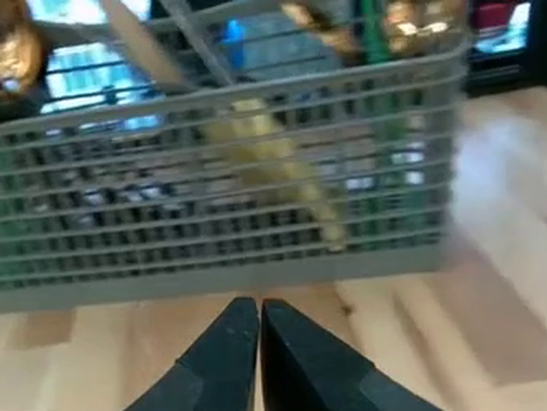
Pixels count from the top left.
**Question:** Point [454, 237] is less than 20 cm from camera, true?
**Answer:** No

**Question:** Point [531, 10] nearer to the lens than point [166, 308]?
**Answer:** No

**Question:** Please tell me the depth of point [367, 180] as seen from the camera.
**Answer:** The depth is 32 cm.

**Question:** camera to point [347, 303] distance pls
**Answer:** Roughly 33 cm.

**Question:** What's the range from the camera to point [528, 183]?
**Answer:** Its depth is about 42 cm.

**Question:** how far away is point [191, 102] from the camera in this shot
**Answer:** 29 cm from the camera.

